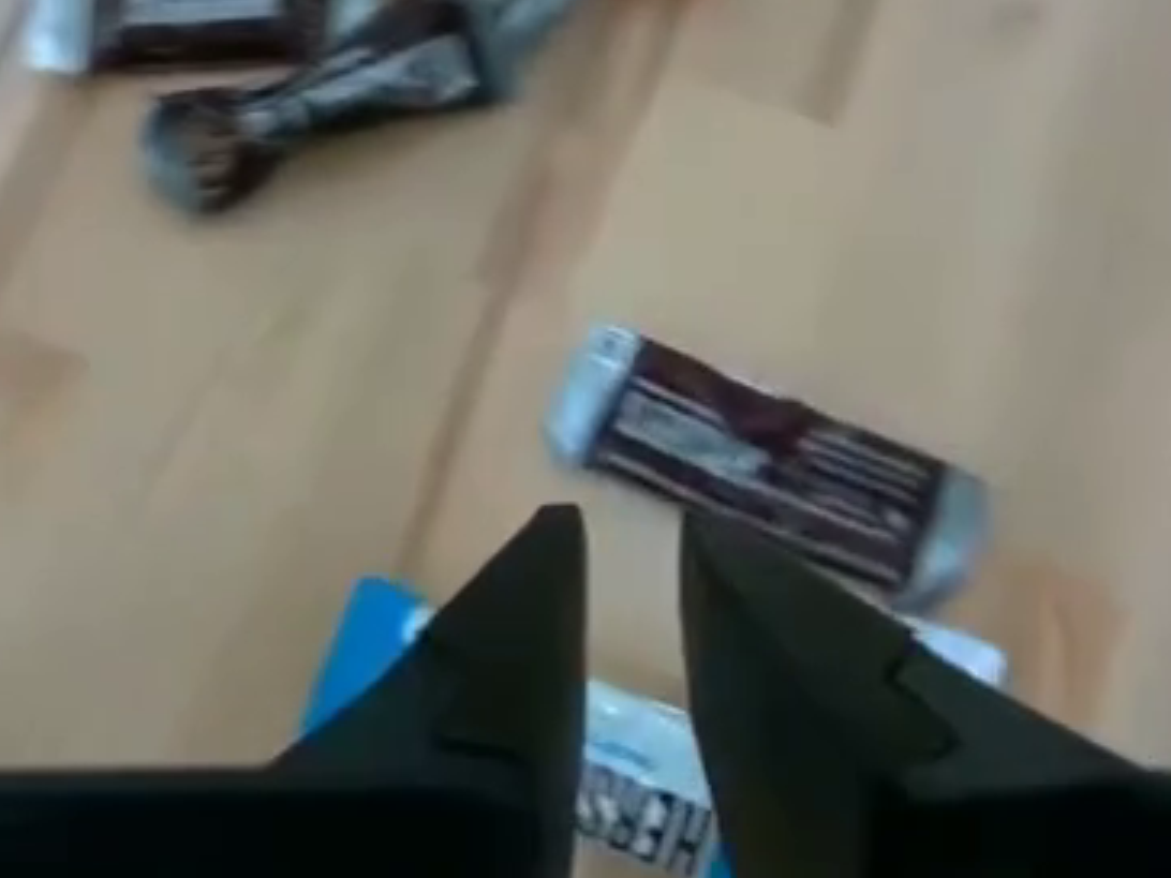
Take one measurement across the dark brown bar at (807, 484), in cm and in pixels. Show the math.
Actual span ≈ 9.0 cm
Opposite edges: (567, 377), (969, 557)
Apparent span = √((969 − 567)² + (557 − 377)²) = 440 px
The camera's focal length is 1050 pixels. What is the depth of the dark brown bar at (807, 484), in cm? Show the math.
Depth = focal length × actual span ÷ apparent span = 1050 × 9.0 ÷ 440 = 21.5 cm
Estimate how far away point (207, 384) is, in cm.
22.5
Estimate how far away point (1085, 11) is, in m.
0.247
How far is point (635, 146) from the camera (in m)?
0.238
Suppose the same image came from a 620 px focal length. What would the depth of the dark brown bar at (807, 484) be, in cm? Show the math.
Depth = focal length × actual span ÷ apparent span = 620 × 9.0 ÷ 440 = 12.7 cm
